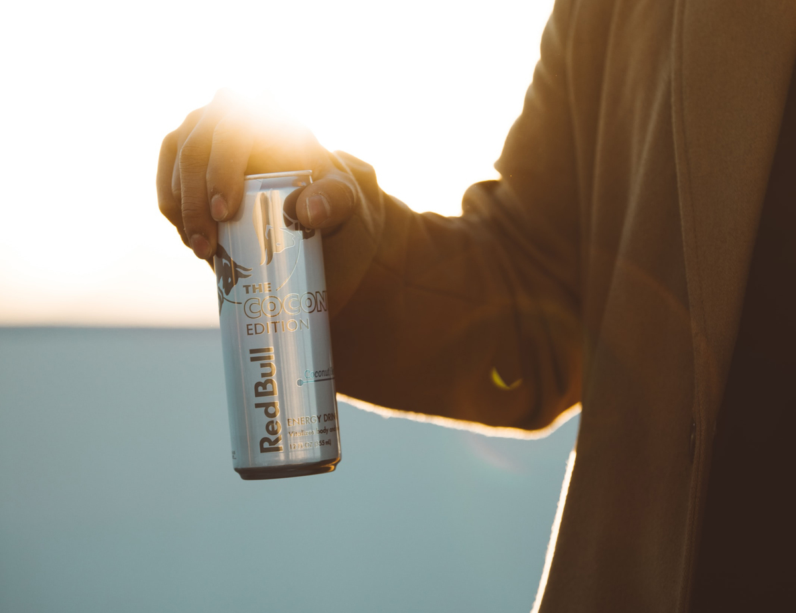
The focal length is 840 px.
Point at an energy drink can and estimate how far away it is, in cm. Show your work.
Location: (276, 335)
Edges: (264, 175), (286, 476)
Size in pixels = sqrt((286 - 264)^2 + (476 - 175)^2) = 302 px
Actual size: about 15.5 cm
Distance = focal length * actual size / size in pixels = 840 * 15.5 / 302 = 43.1 cm
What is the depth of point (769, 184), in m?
0.414
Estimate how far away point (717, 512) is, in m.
0.408
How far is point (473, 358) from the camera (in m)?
0.520
